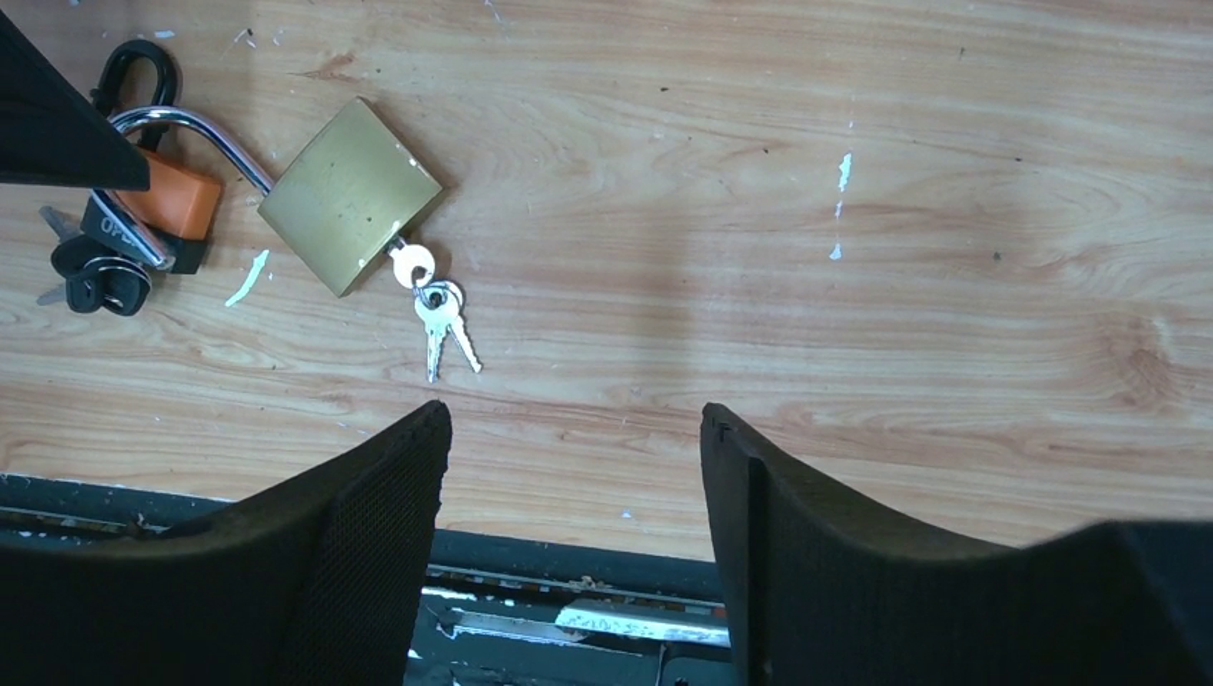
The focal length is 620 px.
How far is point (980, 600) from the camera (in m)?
0.046
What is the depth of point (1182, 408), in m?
0.257
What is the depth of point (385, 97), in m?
0.257
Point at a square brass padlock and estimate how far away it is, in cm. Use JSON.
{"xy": [355, 186], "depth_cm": 25.8}
